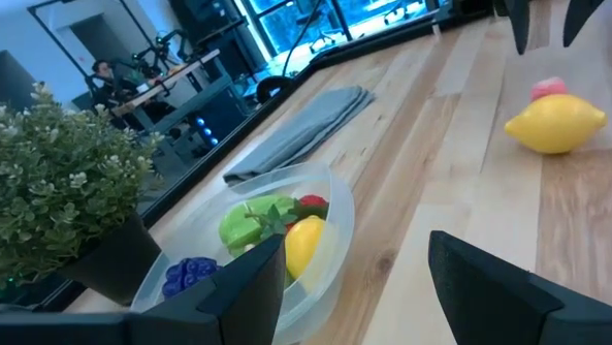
How far forward along the gripper's pointing direction does the yellow lemon near <560, 120> sit relative to the gripper's fingertips?
About 149 millimeters.
Which way is the yellow lemon near <560, 120> from the gripper, left or right?
Going by the photo, right.
